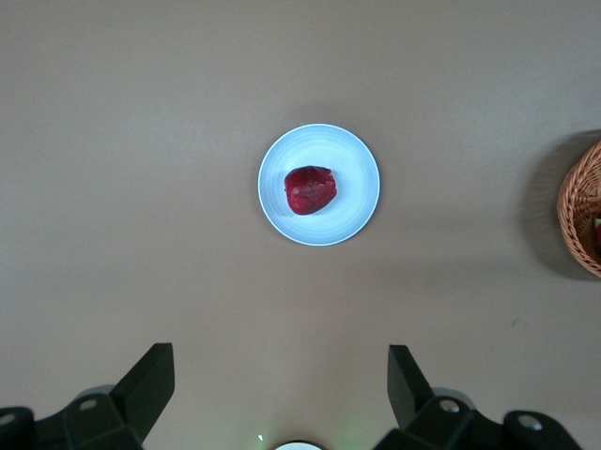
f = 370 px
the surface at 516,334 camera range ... 633 millimeters
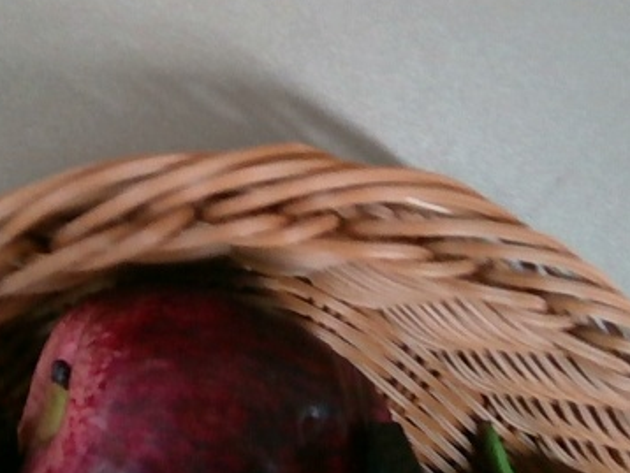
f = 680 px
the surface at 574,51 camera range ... 191 millimeters
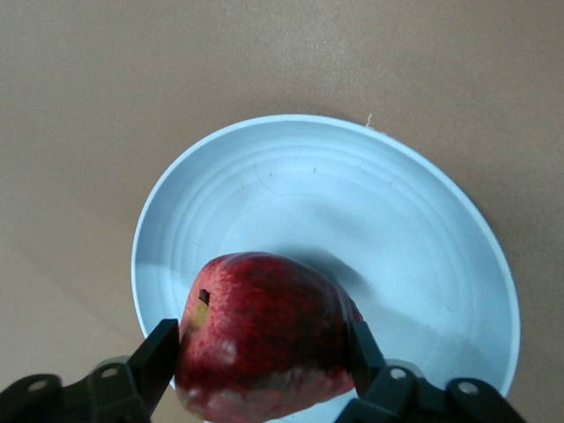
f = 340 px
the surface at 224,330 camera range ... 131 millimeters
